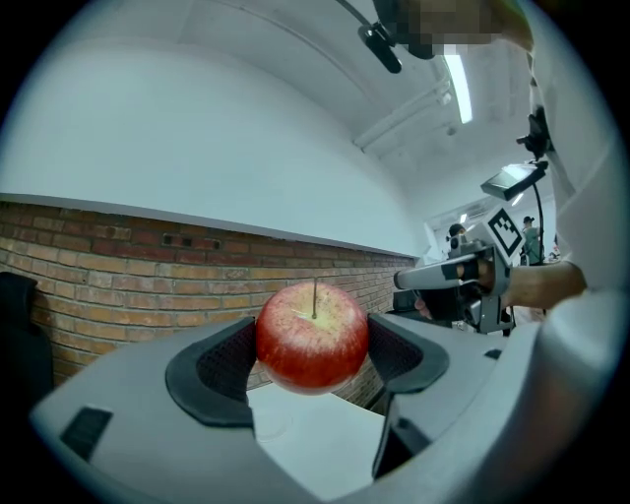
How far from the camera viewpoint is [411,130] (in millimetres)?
1727

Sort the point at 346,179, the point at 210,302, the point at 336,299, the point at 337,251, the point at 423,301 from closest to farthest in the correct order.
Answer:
the point at 336,299 → the point at 423,301 → the point at 210,302 → the point at 337,251 → the point at 346,179

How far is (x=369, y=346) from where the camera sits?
0.079 meters

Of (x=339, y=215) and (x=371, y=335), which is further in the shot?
(x=339, y=215)

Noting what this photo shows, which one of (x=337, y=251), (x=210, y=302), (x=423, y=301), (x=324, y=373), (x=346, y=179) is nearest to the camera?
(x=324, y=373)

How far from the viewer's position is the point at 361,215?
115.8 cm

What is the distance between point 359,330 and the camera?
0.075 m

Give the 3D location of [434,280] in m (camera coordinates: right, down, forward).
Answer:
(0.139, 0.036, 0.142)

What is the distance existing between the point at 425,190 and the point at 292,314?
3.676 meters

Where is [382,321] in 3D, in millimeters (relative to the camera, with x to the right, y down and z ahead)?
(37, 39, 71)

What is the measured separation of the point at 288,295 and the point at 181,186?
569 mm

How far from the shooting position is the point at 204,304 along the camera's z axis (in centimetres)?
46.3

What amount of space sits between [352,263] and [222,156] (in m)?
1.060

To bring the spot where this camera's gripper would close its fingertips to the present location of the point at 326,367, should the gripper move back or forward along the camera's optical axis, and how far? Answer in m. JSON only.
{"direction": "back", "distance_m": 0.049}

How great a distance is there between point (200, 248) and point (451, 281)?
708 mm

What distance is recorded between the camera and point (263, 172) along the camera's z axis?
0.619 m

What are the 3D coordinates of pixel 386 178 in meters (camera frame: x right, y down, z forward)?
(1.179, -1.159, 2.158)

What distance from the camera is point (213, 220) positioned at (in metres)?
0.450

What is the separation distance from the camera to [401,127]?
4.472 ft

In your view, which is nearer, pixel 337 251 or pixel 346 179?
pixel 337 251

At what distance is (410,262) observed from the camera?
2375mm

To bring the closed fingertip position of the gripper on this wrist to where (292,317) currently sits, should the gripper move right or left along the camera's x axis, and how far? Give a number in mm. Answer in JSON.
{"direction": "left", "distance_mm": 19}

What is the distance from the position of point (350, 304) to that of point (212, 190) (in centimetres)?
58.5

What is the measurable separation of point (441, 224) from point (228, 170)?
4737mm

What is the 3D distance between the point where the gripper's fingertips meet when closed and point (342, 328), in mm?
40

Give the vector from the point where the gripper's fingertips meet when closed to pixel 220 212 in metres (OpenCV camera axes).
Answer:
(-0.335, -0.183, 0.347)

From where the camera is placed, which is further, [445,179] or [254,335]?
[445,179]
